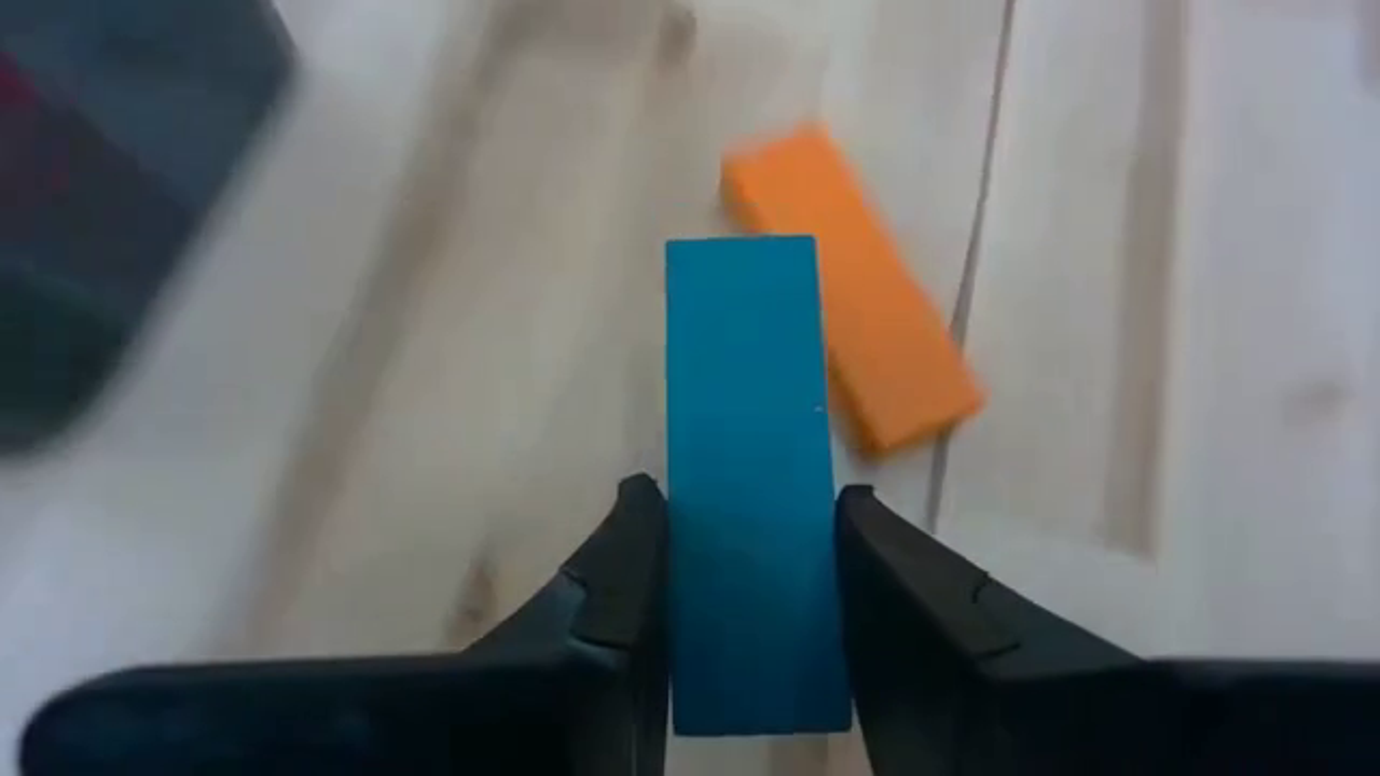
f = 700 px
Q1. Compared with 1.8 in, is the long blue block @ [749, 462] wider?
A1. No.

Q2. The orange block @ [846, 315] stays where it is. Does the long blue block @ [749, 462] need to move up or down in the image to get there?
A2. up

